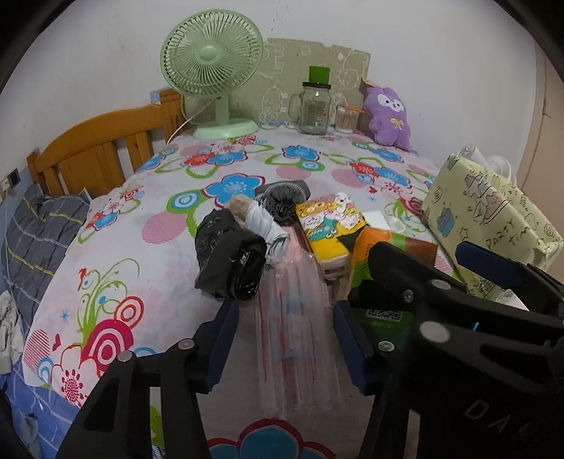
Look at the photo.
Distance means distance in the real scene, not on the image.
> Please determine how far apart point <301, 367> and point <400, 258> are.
7.2 cm
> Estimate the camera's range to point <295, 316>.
12.1 cm
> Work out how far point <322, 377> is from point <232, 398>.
5.7 cm
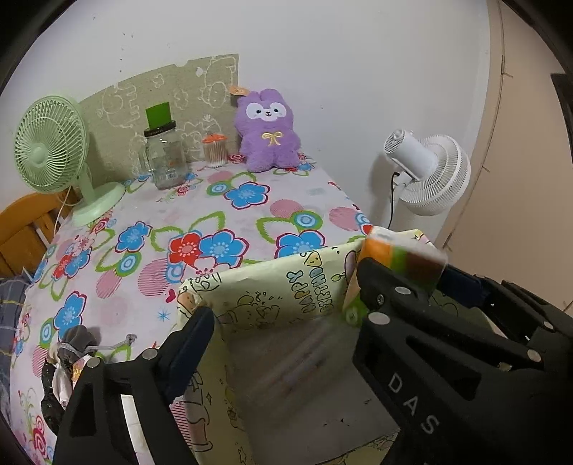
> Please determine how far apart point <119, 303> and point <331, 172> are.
67.1 cm
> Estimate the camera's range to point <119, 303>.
21.8 cm
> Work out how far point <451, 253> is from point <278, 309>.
126.1 cm
